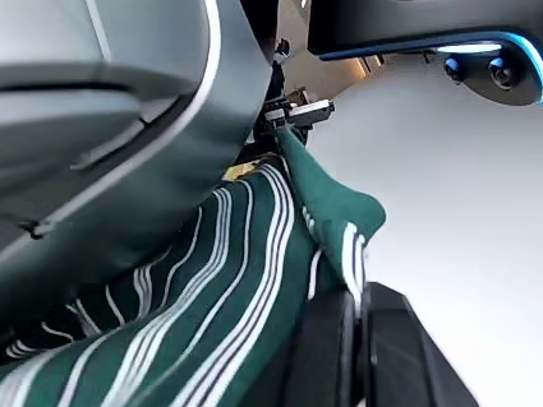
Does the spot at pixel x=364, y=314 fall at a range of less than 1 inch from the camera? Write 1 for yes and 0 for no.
0
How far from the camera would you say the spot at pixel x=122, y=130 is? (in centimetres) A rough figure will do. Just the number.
10
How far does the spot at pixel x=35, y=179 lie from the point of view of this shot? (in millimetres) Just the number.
97
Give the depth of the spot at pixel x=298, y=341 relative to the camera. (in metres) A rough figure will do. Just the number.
0.07
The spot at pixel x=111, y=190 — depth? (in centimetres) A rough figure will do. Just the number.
12
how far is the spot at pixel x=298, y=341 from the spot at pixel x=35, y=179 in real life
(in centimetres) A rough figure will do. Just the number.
7
